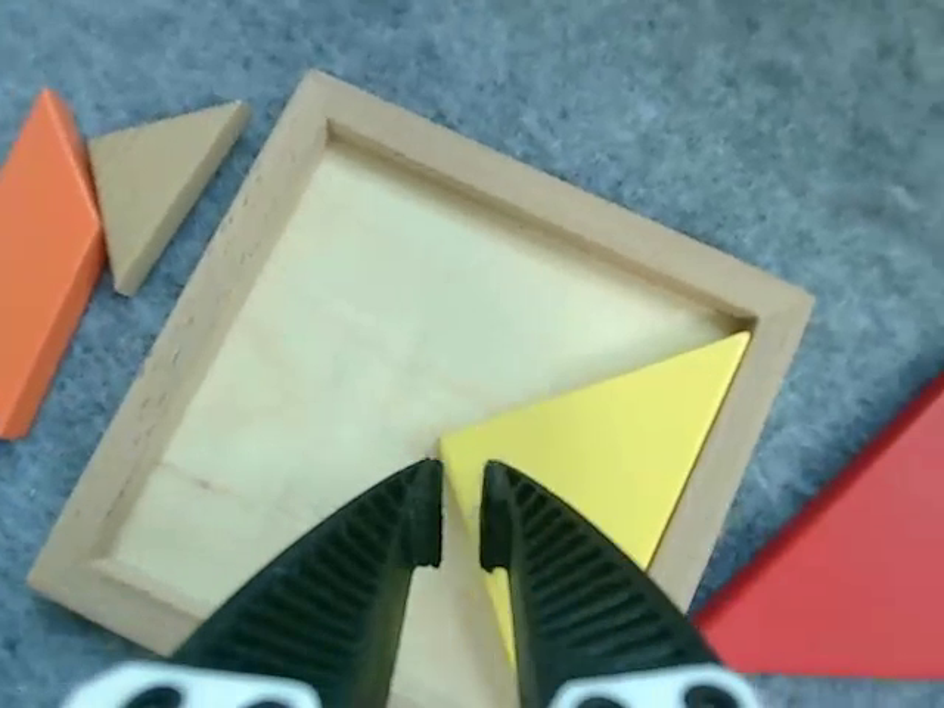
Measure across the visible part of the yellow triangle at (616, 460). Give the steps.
Actual size ≈ 3.6 cm
Opposite edges: (591, 386), (651, 559)
Apparent size = √((651 − 591)² + (559 − 386)²) = 183 px
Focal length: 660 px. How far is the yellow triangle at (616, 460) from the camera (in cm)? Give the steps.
Depth = focal length × actual size ÷ apparent size = 660 × 3.6 ÷ 183 = 13.0 cm
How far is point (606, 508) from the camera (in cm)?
13.4
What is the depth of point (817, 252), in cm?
15.2
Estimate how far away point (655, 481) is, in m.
0.135
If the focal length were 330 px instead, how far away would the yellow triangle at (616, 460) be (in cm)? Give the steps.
Depth = focal length × actual size ÷ apparent size = 330 × 3.6 ÷ 183 = 6.5 cm
